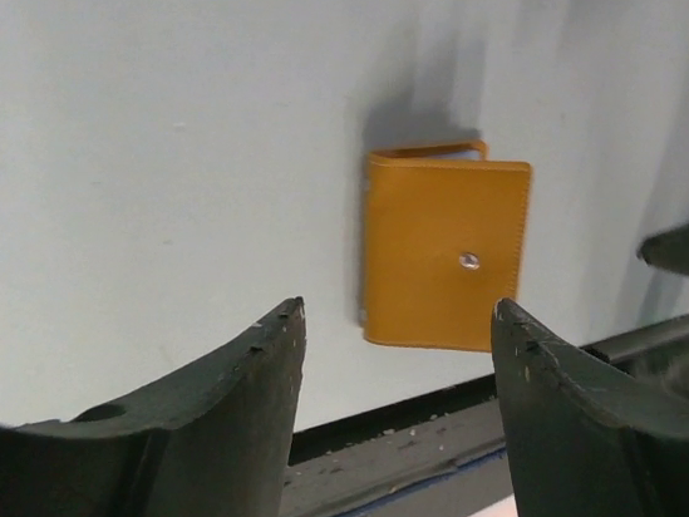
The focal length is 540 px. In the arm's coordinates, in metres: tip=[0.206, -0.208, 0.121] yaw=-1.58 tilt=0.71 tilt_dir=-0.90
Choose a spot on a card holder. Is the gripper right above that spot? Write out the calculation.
Card holder: pixel (444, 203)
Where the gripper would land: (253, 191)
Offset right in the image ≈ 0.082 m
Offset up in the image ≈ -0.013 m
Image right, in the arm's axes = (cos(yaw), sin(yaw)) = (cos(-1.58), sin(-1.58)) = (-0.009, -1.000)
Image up, in the arm's axes = (-sin(yaw), cos(yaw)) = (1.000, -0.009)
Move = offset right × image right + offset up × image up = 0.082 × (-0.009, -1.000) + (-0.013) × (1.000, -0.009) = (-0.014, -0.082) m
New position = tip + move = (0.206, -0.208) + (-0.014, -0.082) = (0.192, -0.290) m
Length of the move = √((-0.014)² + (-0.082)²) = 0.083 m
Lined up (within 0.02 m)? 0.083 ≥ 0.02, so no
